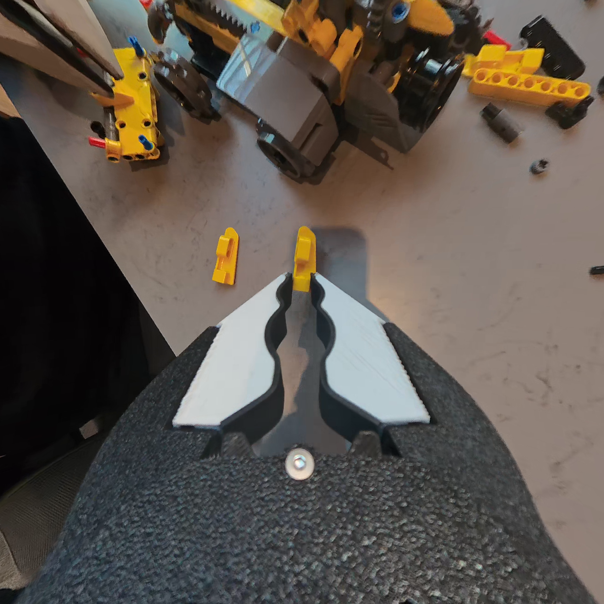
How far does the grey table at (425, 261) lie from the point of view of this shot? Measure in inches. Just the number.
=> 6
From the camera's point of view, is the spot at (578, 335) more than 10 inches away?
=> No.
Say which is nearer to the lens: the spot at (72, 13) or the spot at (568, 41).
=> spot at (72, 13)
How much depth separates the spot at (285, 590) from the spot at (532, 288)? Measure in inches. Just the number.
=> 4
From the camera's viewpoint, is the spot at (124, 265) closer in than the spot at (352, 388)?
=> No.
